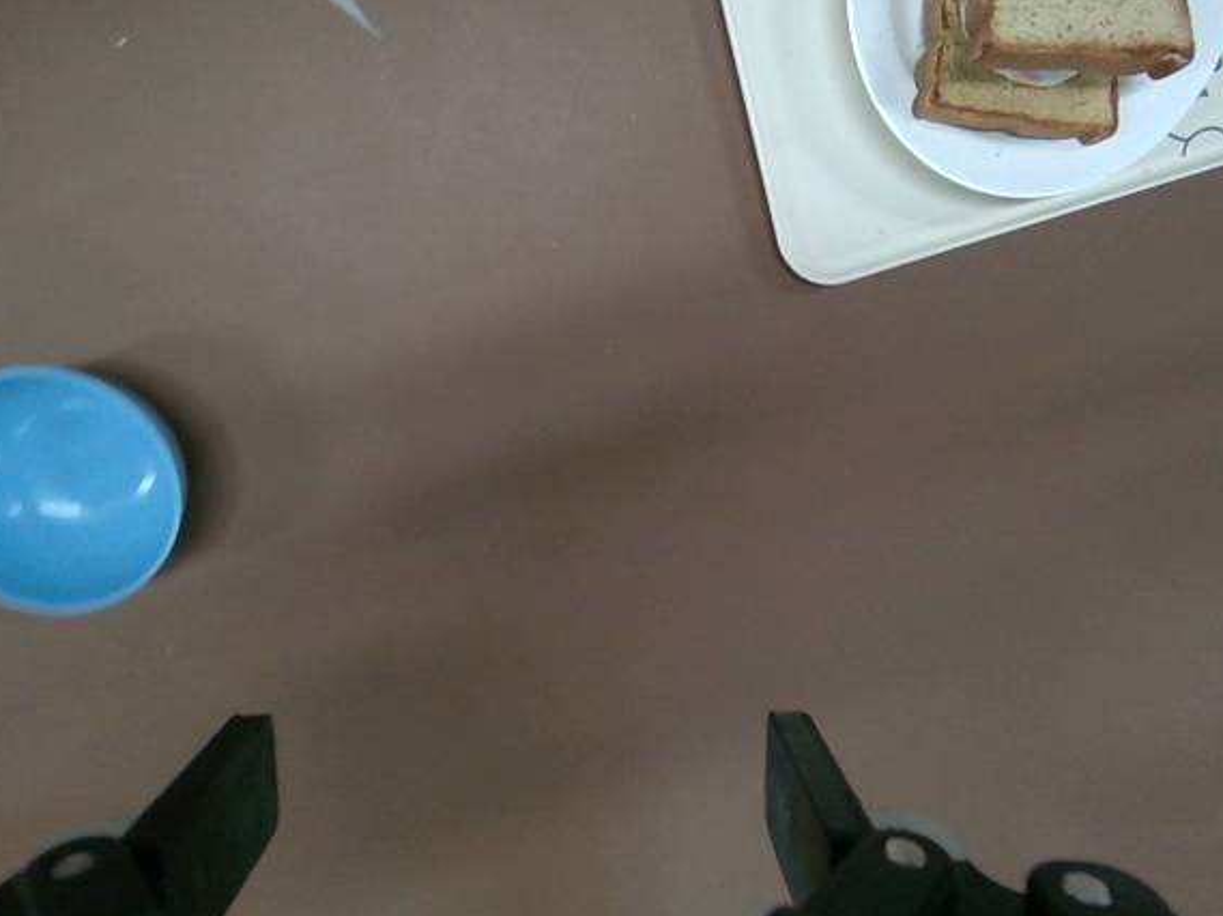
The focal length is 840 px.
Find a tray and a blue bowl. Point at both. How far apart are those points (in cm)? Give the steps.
Tray: at (858, 211), depth ~ 49.1 cm
Blue bowl: at (46, 482), depth ~ 46.9 cm
Difference across the image ~ 49.4 cm
Depth difference = 49.1 - 46.9 = 2.2 cm
Distance = sqrt(difference across the image**2 + depth difference**2) = sqrt(49.4**2 + 2.2**2) = 49.4 cm
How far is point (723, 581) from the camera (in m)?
0.534
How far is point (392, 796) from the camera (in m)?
0.547
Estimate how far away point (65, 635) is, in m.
0.504
